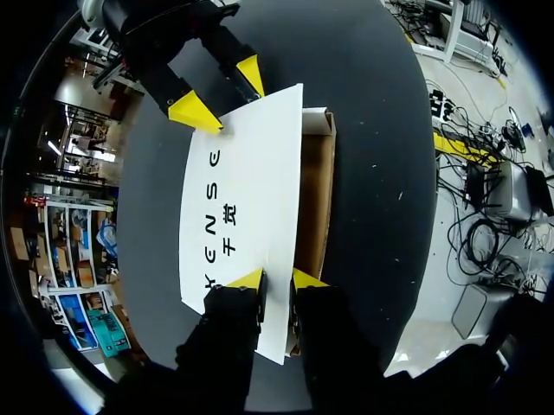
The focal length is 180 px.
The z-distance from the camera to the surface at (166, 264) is 243 millimeters.
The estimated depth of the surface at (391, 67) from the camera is 124 millimeters.
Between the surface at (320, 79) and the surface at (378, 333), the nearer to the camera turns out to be the surface at (378, 333).
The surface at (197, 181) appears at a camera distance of 152 millimeters.
